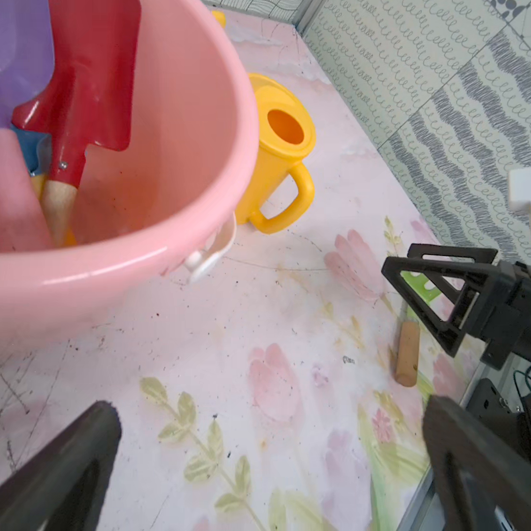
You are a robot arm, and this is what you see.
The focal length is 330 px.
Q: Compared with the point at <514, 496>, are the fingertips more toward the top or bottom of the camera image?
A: top
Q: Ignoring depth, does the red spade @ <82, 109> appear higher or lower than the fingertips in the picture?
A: higher
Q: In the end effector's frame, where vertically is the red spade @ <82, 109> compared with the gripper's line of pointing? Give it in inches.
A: 2.4 up
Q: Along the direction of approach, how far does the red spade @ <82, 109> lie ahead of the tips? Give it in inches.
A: 6.1
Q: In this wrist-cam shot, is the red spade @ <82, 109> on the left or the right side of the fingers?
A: left
